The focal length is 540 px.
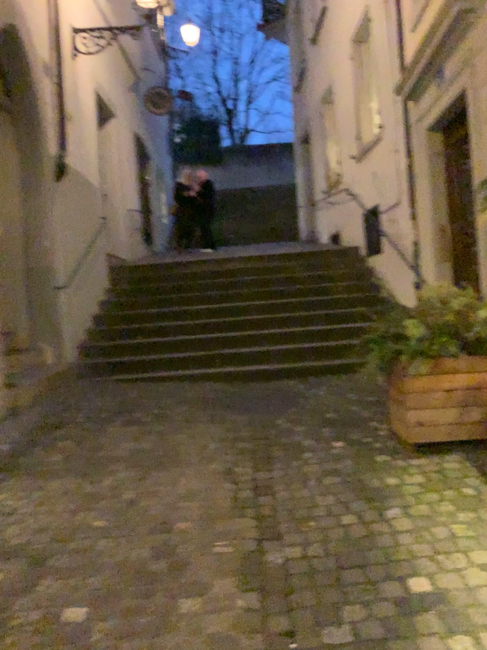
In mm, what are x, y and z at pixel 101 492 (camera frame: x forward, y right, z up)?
(3049, -791, -979)

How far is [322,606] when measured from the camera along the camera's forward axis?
1.99 m

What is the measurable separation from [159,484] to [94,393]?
2.03 m

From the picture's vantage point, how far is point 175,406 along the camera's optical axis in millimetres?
4598

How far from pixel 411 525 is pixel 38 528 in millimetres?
1793

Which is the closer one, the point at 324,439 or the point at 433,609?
the point at 433,609

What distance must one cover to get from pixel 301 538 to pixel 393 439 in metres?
1.18

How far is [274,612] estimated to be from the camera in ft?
6.53

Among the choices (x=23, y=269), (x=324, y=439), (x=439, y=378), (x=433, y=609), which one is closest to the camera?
(x=433, y=609)

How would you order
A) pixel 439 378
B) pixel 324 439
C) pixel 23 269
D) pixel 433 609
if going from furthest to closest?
pixel 23 269
pixel 324 439
pixel 439 378
pixel 433 609

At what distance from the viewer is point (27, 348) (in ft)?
15.0

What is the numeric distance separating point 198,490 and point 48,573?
0.92 metres

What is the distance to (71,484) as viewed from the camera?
10.4 feet

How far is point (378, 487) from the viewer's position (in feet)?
9.19

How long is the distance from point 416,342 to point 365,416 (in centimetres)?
100

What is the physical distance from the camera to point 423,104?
15.1 ft

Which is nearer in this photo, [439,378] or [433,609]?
[433,609]

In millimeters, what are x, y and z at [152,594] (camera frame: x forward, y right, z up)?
(2111, -350, -1072)

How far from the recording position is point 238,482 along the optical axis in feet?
10.1

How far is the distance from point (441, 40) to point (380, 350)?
248 centimetres

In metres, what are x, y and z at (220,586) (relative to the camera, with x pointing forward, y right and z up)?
(2.15, -0.09, -1.06)

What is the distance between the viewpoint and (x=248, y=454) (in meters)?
3.49

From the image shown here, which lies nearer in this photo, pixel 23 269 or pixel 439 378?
pixel 439 378
